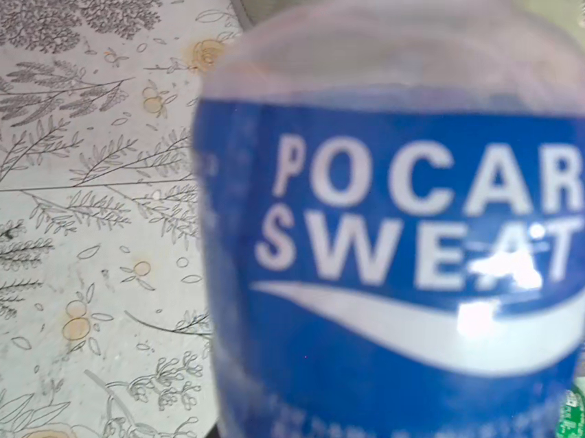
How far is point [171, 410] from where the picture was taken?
30.1 cm
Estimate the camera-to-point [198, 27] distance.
33.6 cm
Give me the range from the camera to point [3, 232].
28.9 cm
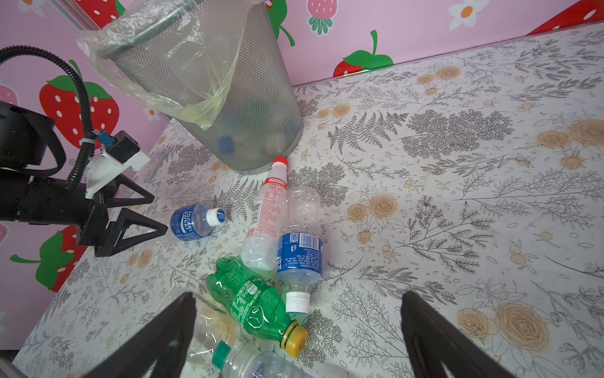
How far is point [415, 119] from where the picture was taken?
39.3 cm
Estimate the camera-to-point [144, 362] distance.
6.5 cm
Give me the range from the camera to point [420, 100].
41.1 cm
